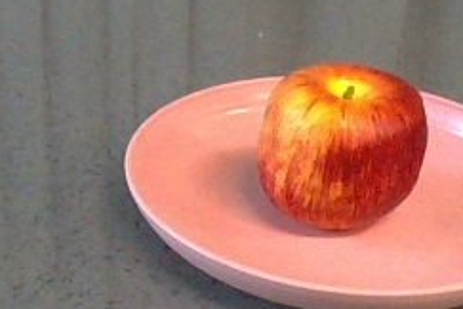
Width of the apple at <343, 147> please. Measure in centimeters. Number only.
6.6
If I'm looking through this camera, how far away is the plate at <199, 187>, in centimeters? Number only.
35.7
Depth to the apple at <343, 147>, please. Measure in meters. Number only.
0.295
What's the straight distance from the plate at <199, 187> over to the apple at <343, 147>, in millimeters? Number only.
85
